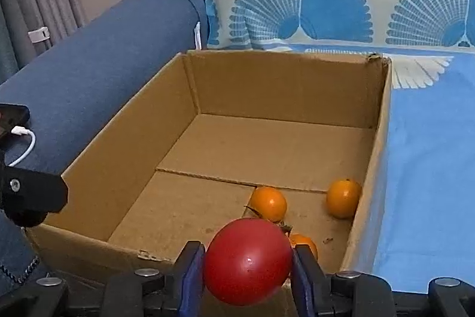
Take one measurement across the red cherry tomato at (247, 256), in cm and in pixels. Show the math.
Real size ≈ 2.7 cm
Opposite edges: (247, 218), (247, 304)
Apparent size = 304 - 218 = 86 px
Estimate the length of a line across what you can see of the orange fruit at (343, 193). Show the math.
Real size ≈ 4.0 cm
Opposite edges: (338, 218), (347, 179)
Apparent size = sqrt((347 - 338)^2 + (218 - 179)^2) = 40 px
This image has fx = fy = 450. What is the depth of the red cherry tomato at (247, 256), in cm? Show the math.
Distance from the camera = focal length * real size / apparent size = 450 * 2.7 / 86 = 14.1 cm
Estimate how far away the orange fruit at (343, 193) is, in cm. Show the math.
Distance from the camera = focal length * real size / apparent size = 450 * 4.0 / 40 = 45.0 cm
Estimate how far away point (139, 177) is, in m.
0.526
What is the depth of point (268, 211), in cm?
45.0
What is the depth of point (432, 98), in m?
0.632
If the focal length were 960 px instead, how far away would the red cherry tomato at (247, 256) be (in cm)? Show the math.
Distance from the camera = focal length * real size / apparent size = 960 * 2.7 / 86 = 30.1 cm
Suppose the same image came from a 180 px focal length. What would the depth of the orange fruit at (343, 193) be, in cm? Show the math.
Distance from the camera = focal length * real size / apparent size = 180 * 4.0 / 40 = 18.0 cm
